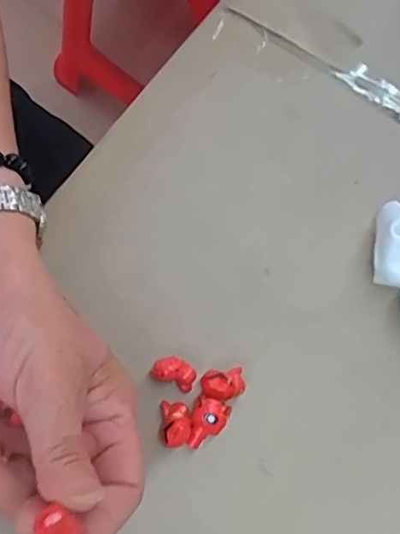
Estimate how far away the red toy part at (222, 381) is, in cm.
26.9
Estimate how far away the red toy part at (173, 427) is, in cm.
26.6
